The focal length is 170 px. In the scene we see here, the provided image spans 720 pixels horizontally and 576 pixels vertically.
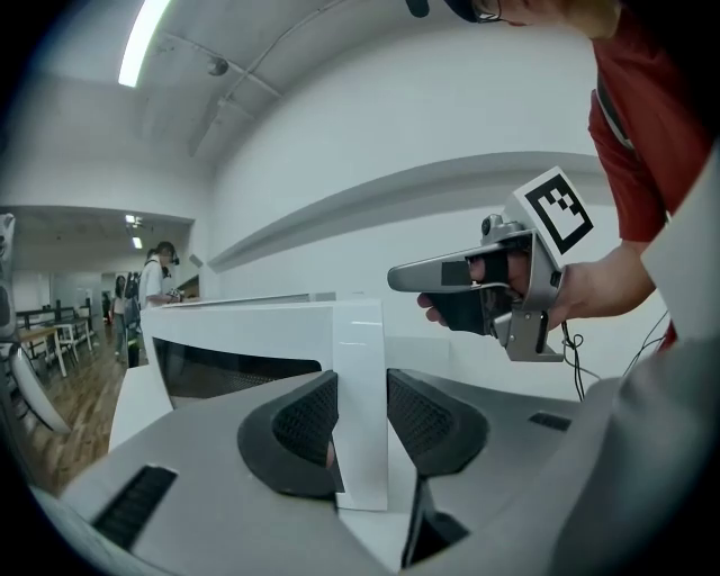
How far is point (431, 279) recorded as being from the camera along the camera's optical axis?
0.14 meters

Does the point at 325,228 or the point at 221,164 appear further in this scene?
the point at 221,164

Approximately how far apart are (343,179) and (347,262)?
0.44m

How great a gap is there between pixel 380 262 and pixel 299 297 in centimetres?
52.0

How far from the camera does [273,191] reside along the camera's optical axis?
1.02 metres

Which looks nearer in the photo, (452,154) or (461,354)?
(452,154)

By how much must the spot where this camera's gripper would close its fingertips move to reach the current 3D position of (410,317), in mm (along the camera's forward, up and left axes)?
(680, -91, -225)

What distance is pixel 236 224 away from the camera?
129.8 cm

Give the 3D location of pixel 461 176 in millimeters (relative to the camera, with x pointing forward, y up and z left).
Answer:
(618, 503, -451)

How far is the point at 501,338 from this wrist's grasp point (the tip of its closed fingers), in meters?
0.13

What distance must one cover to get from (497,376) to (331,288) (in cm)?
97.6

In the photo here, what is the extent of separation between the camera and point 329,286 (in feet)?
3.32

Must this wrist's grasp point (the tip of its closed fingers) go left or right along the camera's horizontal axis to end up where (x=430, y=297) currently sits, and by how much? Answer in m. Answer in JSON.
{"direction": "right", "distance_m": 0.065}

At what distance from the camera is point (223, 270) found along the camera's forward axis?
1843mm

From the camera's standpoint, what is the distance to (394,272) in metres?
0.16

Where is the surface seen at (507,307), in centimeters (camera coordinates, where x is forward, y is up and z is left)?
(13.2, -1.9, -14.0)

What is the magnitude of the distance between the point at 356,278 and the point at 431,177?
62.2 cm

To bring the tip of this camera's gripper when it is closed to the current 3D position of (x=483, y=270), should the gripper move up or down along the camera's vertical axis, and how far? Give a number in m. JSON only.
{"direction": "up", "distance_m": 0.067}

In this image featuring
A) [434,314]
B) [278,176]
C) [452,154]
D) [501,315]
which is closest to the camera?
[501,315]

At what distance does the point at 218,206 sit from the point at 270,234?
4.004 ft

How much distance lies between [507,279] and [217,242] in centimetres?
233.1

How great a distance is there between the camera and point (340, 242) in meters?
0.96

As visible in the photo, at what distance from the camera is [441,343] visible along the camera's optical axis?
2.371 ft

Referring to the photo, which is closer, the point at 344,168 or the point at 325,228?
the point at 344,168

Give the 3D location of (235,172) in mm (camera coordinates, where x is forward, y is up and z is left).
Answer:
(1389, 1255, 1367)

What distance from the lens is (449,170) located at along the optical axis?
589mm

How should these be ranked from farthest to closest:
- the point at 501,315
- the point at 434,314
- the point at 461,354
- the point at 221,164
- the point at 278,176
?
1. the point at 221,164
2. the point at 278,176
3. the point at 461,354
4. the point at 434,314
5. the point at 501,315
